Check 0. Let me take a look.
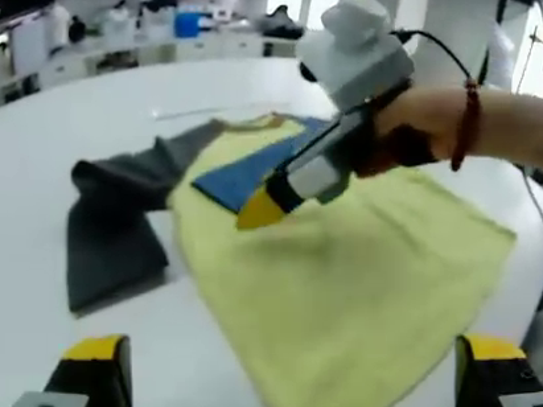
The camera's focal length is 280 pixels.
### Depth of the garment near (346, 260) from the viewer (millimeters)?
~226 millimetres

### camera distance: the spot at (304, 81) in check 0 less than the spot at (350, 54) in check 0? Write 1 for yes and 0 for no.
0

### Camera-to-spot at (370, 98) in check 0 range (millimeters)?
~173 millimetres

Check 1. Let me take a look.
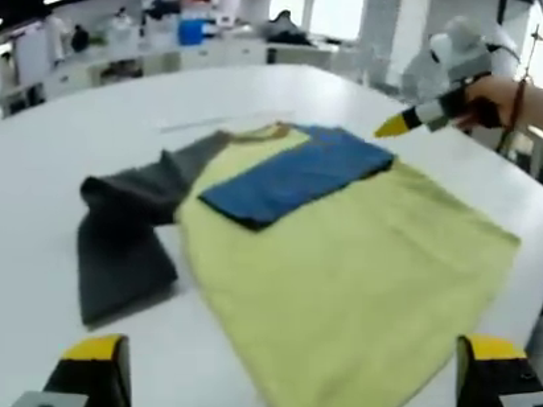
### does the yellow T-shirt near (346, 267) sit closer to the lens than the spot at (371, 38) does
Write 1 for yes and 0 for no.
1

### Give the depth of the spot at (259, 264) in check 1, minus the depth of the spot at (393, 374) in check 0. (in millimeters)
86 millimetres

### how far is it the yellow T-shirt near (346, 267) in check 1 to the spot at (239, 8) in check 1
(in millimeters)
~6729 millimetres

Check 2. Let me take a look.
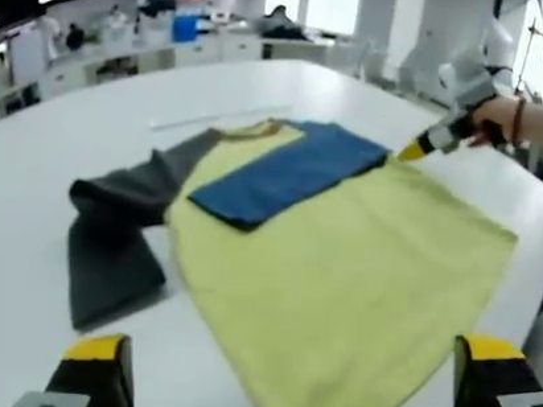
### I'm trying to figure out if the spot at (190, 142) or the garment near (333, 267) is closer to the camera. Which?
the garment near (333, 267)

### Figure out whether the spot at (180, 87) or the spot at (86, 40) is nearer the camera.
the spot at (180, 87)

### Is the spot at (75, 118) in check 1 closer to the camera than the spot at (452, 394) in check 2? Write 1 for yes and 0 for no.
0

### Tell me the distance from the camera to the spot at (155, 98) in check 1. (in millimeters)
~646 millimetres

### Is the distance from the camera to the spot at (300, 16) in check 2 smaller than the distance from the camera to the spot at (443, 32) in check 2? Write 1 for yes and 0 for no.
0

